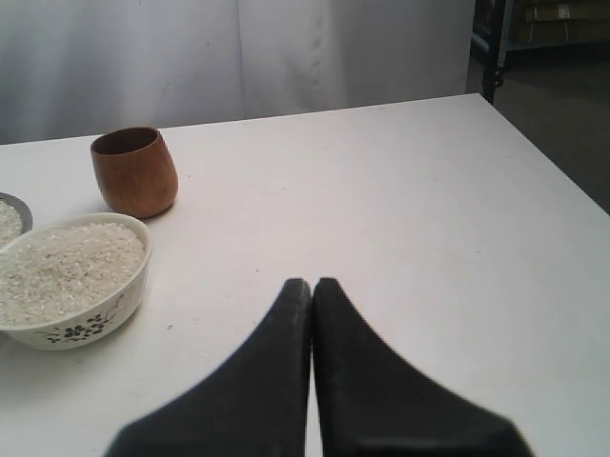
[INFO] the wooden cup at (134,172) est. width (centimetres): 7.1
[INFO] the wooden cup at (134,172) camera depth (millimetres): 432
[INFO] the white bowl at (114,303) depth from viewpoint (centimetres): 31.3
